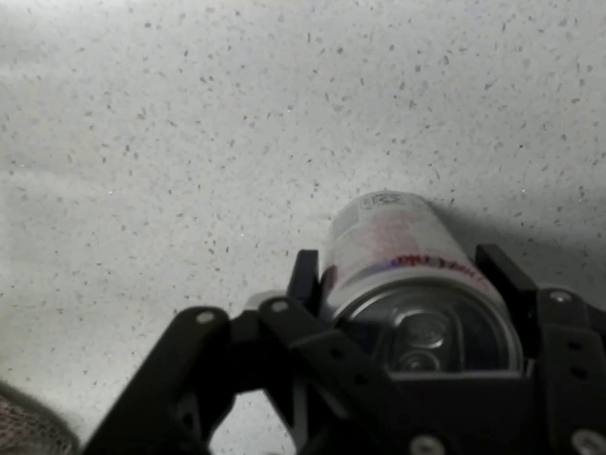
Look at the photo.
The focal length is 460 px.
How far back from the lens is the can near (387, 230) (centimetres)? Reply in plain English.
The depth of the can near (387, 230) is 14.9 cm.
Estimate the camera's range to the spot at (53, 206). Answer in centimetres. Reply in plain English.
The camera sees the spot at (53, 206) at a depth of 23.8 cm.
Looking at this photo, what's the depth of the spot at (437, 289) (centimetres)? Reply in plain English.
From the viewpoint of this photo, the spot at (437, 289) is 11.7 cm away.
